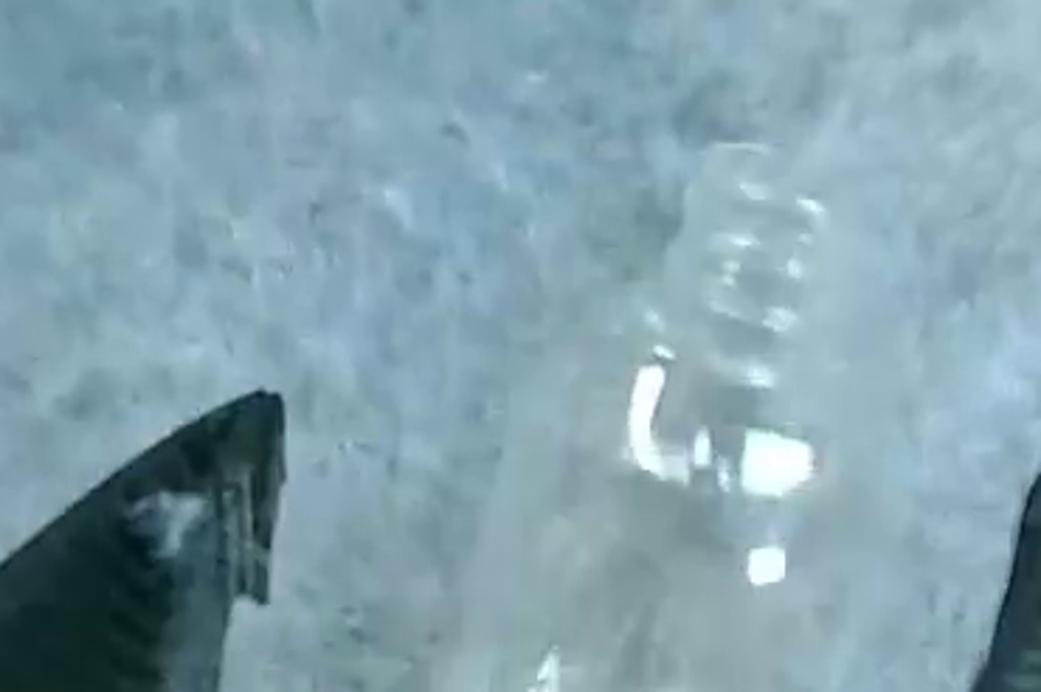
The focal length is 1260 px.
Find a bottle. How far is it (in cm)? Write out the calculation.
Position in the image: (676, 524)
Edges: (495, 489), (854, 584)
Size in the image = √((854 - 495)² + (584 - 489)²) = 371 px
True size ≈ 4.9 cm
Distance from the camera = focal length × true size / size in the image = 1260 × 4.9 / 371 = 16.6 cm
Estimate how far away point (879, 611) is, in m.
0.17
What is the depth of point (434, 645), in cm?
17.0
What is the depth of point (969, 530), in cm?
16.1
